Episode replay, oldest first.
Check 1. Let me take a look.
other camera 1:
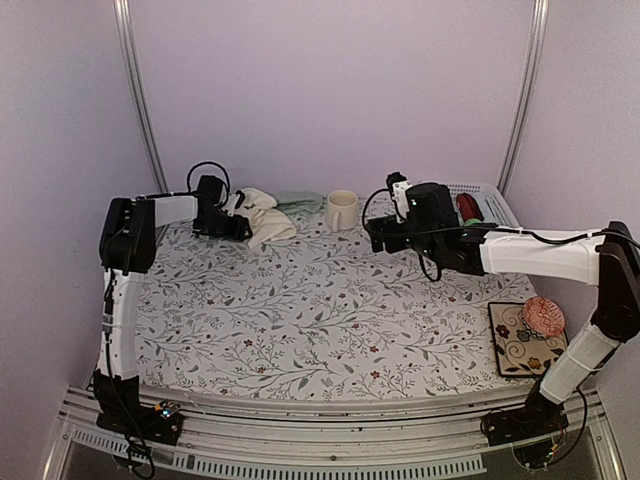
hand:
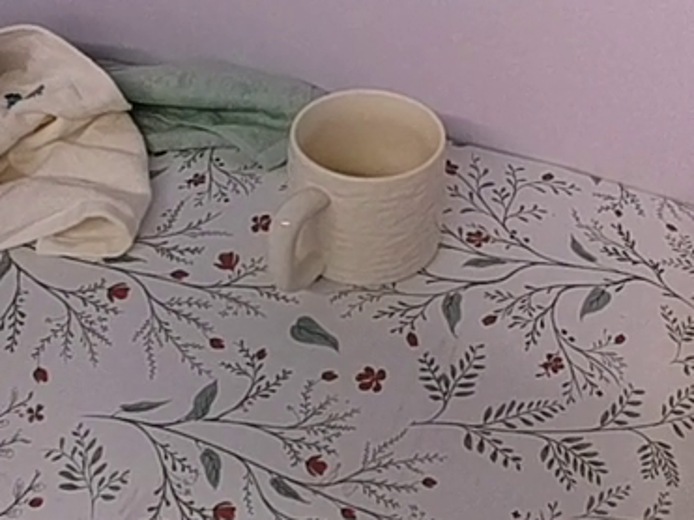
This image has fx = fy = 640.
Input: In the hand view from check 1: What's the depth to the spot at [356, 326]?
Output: 38 centimetres
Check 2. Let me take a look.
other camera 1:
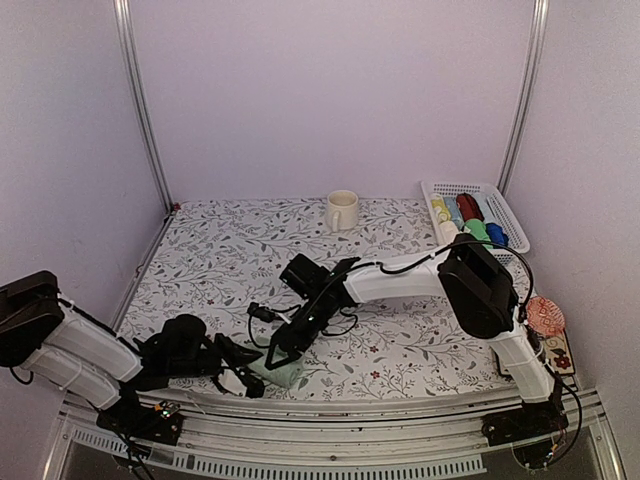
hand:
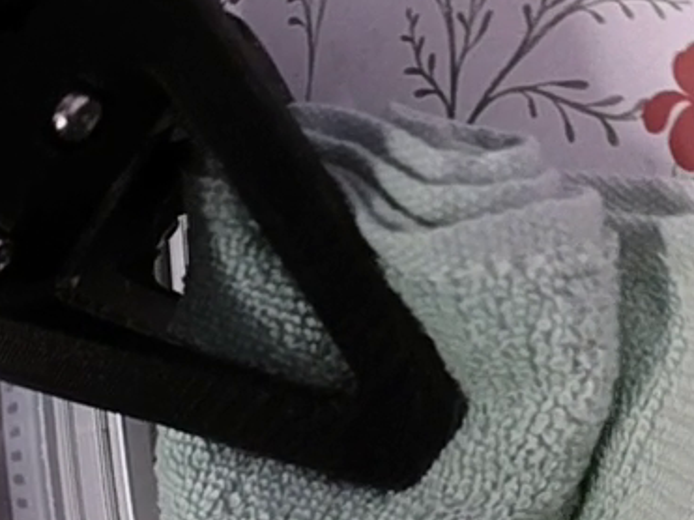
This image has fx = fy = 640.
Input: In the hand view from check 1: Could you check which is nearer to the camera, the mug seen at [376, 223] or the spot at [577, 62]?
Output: the mug seen at [376, 223]
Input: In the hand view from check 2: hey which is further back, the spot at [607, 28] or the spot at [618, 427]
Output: the spot at [607, 28]
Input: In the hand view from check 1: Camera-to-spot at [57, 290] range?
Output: 39 centimetres
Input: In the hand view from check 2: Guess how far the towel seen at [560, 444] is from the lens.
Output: 7 centimetres
